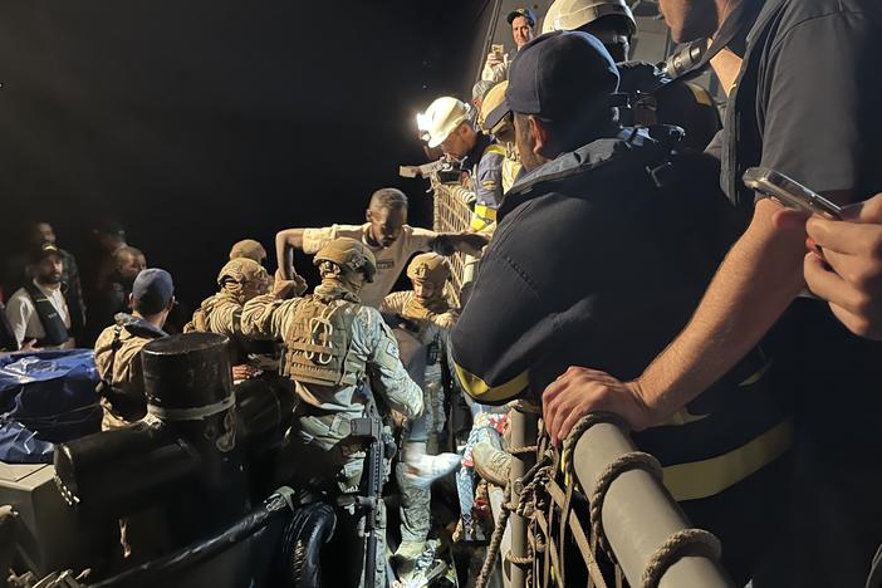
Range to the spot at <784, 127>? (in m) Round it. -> 1.15 meters
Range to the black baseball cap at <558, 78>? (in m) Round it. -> 1.43 meters
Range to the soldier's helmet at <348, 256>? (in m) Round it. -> 2.88 meters
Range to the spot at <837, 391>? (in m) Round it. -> 1.27 meters
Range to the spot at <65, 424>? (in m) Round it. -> 2.74 meters
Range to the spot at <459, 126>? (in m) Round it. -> 3.47 meters
